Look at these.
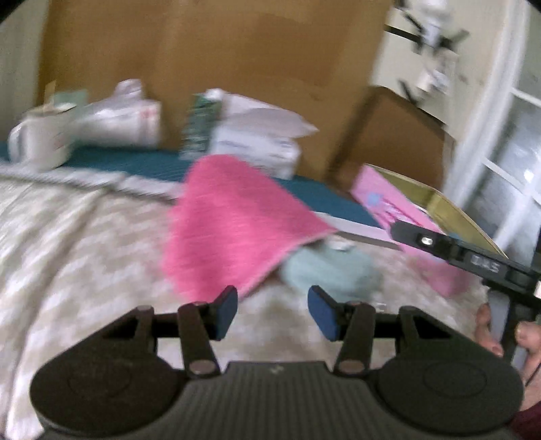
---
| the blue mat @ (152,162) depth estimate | 33 cm. |
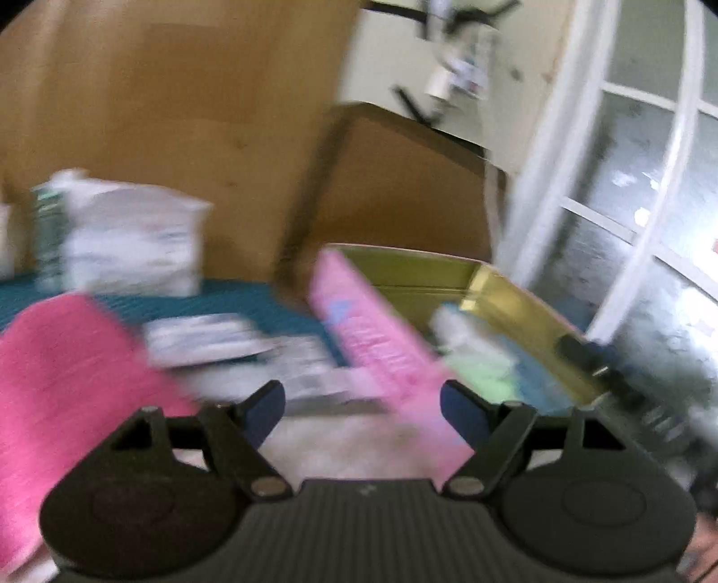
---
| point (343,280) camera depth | 30 cm. |
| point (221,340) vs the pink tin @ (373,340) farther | The pink tin @ (373,340). |
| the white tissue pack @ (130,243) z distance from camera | 26 cm. |
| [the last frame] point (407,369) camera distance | 23 cm. |
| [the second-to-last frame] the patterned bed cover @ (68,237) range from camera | 16 cm. |
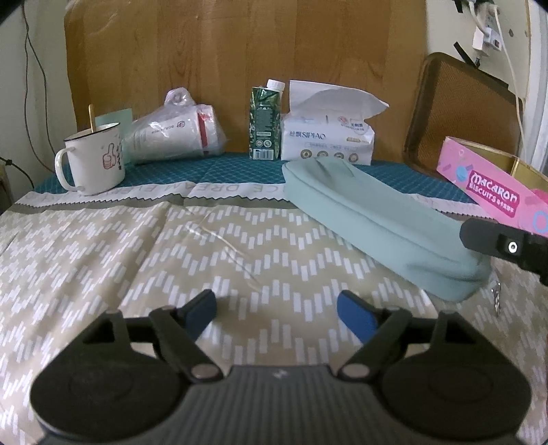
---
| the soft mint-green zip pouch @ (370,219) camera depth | 18 cm. |
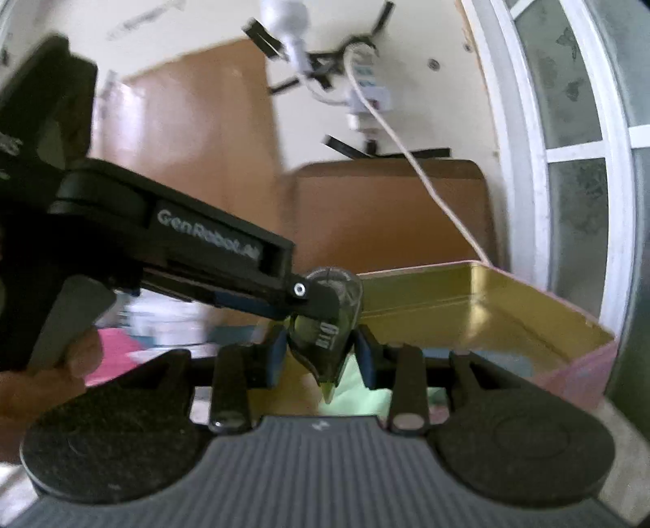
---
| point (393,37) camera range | 41 cm. |
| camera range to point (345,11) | 40 cm. |
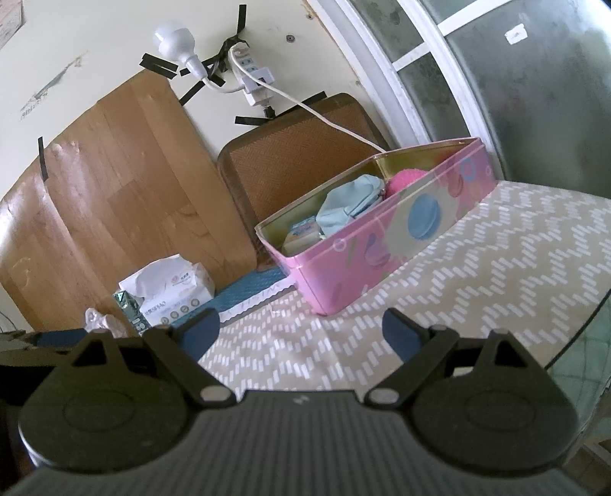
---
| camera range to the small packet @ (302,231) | 45 cm. |
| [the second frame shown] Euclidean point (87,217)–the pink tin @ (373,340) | 31 cm. |
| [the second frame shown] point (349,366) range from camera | 27 cm. |
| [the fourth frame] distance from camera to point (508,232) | 45 cm. |
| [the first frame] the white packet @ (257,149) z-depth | 40 cm. |
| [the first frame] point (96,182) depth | 24 cm. |
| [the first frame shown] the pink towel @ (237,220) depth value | 22 cm. |
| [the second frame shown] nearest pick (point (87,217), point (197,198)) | Point (87,217). |
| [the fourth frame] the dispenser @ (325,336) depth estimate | 13 cm. |
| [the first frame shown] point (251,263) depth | 20 cm. |
